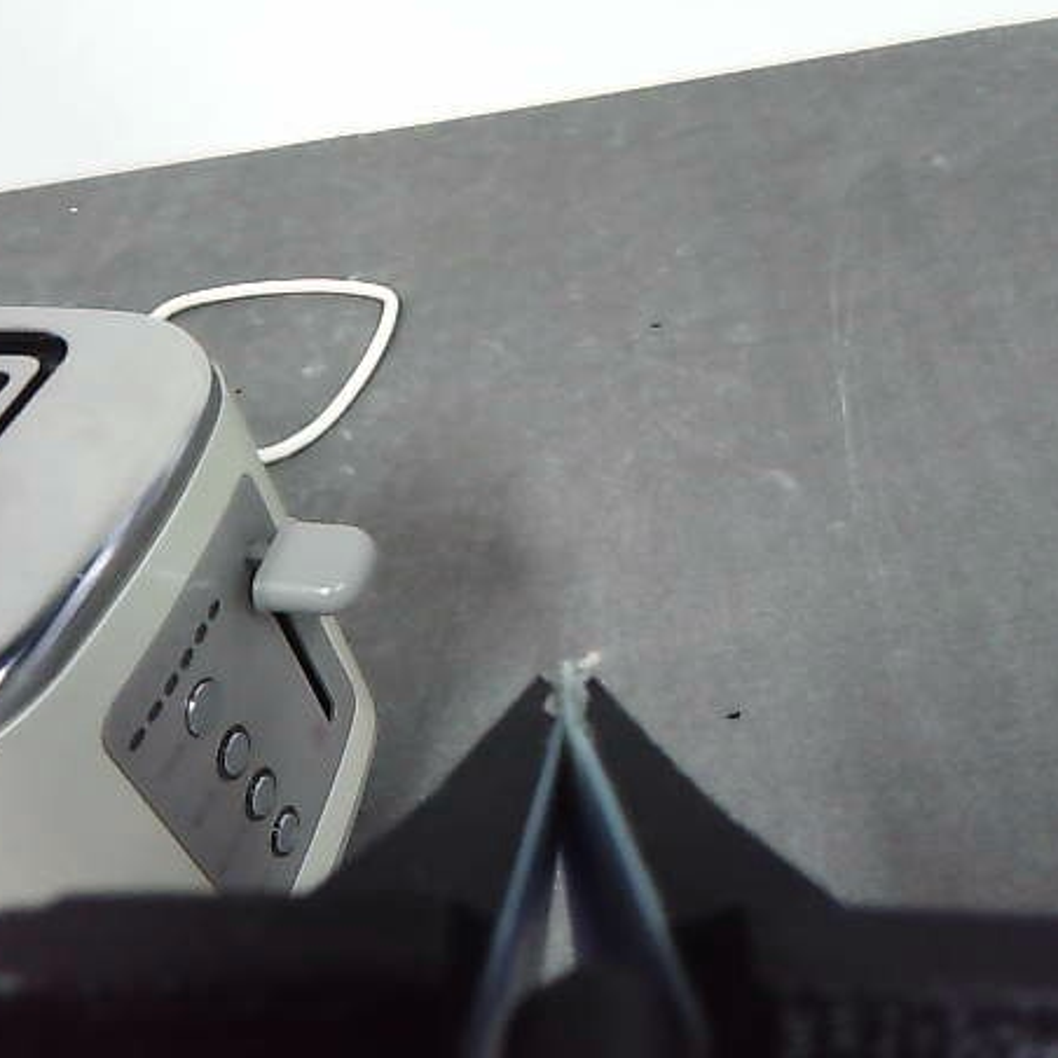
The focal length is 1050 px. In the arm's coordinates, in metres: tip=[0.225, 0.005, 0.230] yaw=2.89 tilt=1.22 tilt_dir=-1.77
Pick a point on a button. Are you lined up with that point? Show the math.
Button: pixel (235, 752)
Going straight down, the gripper lands: below the image
Offset right in the image ≈ -0.105 m
Offset up in the image ≈ 0.078 m
Image right, in the arm's axes = (cos(yaw), sin(yaw)) = (cos(2.89), sin(2.89)) = (-0.969, 0.249)
Image up, in the arm's axes = (-sin(yaw), cos(yaw)) = (-0.249, -0.969)
Move = offset right × image right + offset up × image up = -0.105 × (-0.969, 0.249) + 0.078 × (-0.249, -0.969) = (0.082, -0.102) m
Goal = tip + move = (0.225, 0.005) + (0.082, -0.102) = (0.307, -0.097) m
Length of the move = √(0.082² + (-0.102)²) = 0.131 m
Lined up (within 0.02 m)? 0.131 ≥ 0.02, so no
